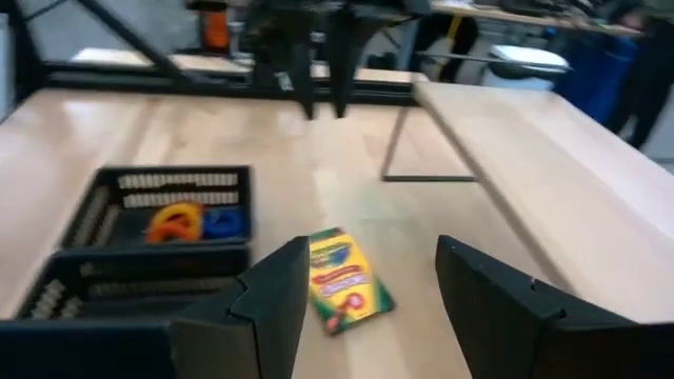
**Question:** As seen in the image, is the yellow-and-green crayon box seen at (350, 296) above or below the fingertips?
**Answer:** Below.

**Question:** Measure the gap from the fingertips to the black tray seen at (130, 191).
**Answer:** 0.357 m.

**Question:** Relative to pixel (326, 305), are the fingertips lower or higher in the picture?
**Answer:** Higher.

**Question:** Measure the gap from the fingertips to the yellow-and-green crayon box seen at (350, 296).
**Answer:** 0.233 m.

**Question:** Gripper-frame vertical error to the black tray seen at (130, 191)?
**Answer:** Down: 0.075 m.

